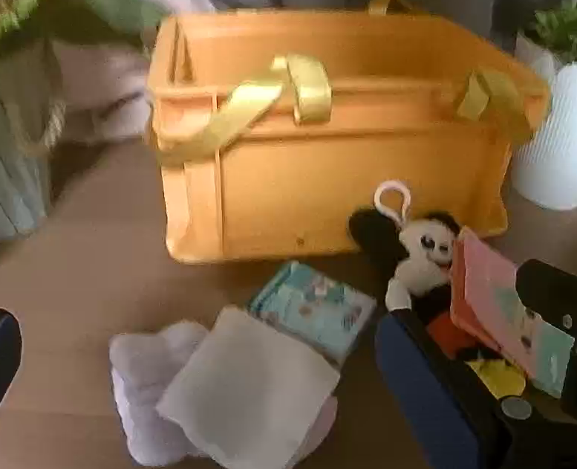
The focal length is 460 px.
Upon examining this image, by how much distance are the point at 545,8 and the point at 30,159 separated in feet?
1.902

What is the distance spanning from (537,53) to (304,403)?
349 millimetres

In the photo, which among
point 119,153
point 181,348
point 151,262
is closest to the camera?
point 181,348

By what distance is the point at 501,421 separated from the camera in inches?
2.95

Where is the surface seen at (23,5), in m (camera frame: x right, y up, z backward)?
(-0.143, 0.127, -0.198)

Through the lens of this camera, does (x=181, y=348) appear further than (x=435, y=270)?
No

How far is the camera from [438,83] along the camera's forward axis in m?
0.272

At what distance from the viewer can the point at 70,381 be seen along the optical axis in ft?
0.830

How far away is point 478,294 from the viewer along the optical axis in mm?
253

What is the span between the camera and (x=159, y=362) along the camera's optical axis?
0.210m

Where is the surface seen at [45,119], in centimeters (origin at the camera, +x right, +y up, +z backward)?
(-18.8, 8.9, -31.2)

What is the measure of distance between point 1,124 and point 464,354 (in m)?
0.341

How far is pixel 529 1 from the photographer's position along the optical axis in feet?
1.468

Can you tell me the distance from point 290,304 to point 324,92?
0.129 metres

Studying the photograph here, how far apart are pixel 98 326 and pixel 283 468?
0.545 ft

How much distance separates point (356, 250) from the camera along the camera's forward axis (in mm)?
353

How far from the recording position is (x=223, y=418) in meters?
0.201

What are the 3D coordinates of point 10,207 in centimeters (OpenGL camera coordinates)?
(-22.9, 1.8, -32.8)

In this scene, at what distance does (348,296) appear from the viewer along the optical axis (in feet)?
0.960

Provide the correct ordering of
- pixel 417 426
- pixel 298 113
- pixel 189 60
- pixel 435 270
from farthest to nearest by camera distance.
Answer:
1. pixel 189 60
2. pixel 435 270
3. pixel 298 113
4. pixel 417 426

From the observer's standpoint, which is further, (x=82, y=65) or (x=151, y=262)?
(x=82, y=65)

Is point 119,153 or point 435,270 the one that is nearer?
point 435,270

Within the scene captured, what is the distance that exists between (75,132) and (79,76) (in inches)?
2.81
